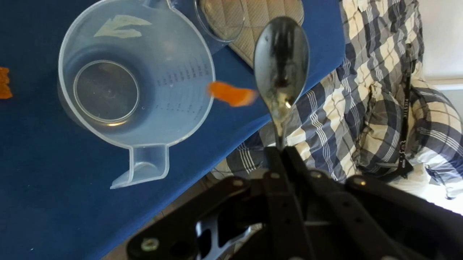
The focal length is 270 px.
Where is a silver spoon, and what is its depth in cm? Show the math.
Pixel: (282, 65)
Endpoints: (281, 16), (281, 135)
Size in the image = 135 - 16 = 119 px
Physical size ≈ 7.4 cm
Depth = focal length × physical size / size in the image = 270 × 7.4 / 119 = 16.8 cm
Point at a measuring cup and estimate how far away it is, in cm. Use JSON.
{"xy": [170, 119], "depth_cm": 30.8}
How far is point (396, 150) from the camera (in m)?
1.29
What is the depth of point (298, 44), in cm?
16.5
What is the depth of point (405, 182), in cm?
131.9
